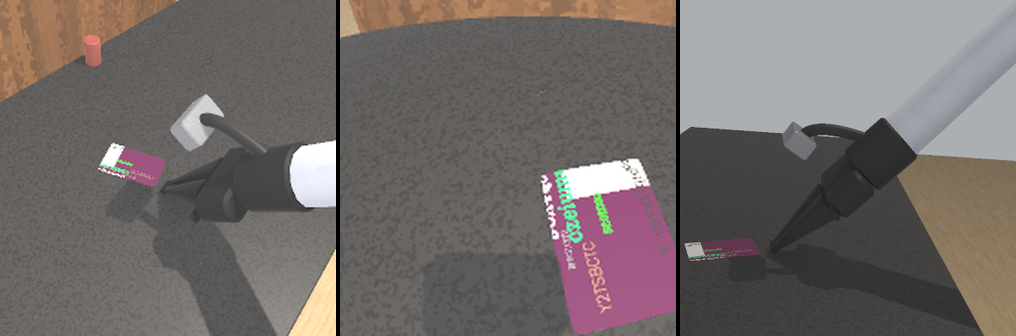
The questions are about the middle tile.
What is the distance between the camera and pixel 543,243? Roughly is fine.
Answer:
Around 0.15 metres
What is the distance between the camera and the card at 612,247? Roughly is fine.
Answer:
Around 0.14 metres
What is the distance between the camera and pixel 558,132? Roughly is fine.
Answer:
Around 0.20 metres
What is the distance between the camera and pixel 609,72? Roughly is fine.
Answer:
Around 0.23 metres
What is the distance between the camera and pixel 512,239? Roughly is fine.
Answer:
Around 0.16 metres
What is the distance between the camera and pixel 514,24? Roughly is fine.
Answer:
Around 0.32 metres
